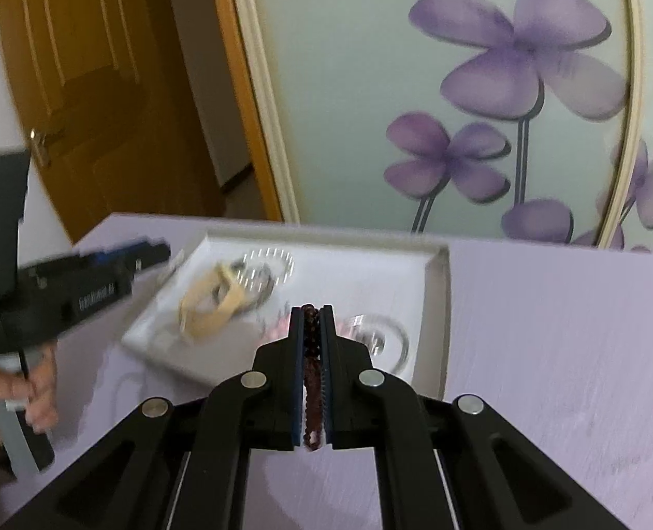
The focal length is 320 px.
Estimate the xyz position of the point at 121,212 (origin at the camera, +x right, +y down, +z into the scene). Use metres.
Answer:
(-0.967, -0.230, 1.271)

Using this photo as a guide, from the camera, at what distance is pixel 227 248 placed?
38.8 centimetres

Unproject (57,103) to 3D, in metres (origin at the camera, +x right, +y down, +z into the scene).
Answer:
(-1.102, -0.632, 0.826)

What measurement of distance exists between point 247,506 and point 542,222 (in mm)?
757

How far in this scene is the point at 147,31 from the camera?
112.1 cm

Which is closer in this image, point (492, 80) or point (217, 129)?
point (492, 80)

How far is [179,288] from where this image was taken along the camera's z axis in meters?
0.344

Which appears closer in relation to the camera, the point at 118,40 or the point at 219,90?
the point at 118,40

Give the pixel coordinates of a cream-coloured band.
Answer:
[208, 304]

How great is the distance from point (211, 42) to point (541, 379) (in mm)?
2404

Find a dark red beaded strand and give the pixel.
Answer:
(310, 381)

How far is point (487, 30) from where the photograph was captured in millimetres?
406

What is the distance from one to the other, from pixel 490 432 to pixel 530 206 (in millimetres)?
705

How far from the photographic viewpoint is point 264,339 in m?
0.279

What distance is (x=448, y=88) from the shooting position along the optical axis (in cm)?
51.0

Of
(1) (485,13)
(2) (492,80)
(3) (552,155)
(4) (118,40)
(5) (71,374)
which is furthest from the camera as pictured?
(4) (118,40)

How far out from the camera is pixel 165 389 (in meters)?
0.243

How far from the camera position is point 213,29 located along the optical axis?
1.690 m

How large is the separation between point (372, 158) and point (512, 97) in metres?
0.333
